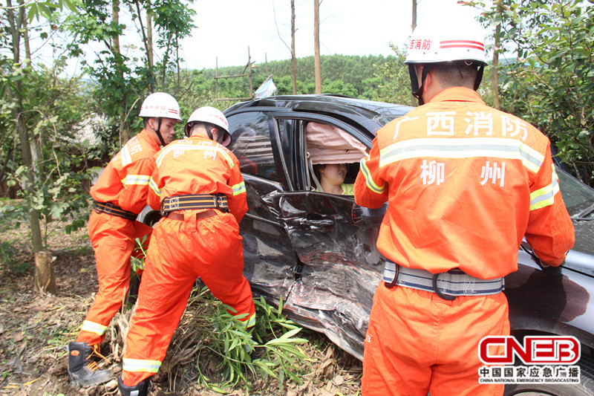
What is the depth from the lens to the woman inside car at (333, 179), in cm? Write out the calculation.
Edges: (313, 166), (353, 194)
Physical size across the line of sight: about 37.5 cm
Apparent size = sqrt((353 - 313)^2 + (194 - 166)^2) = 49 px
Focal length: about 400 px
Distance = focal length * physical size / apparent size = 400 * 37.5 / 49 = 306.1 cm
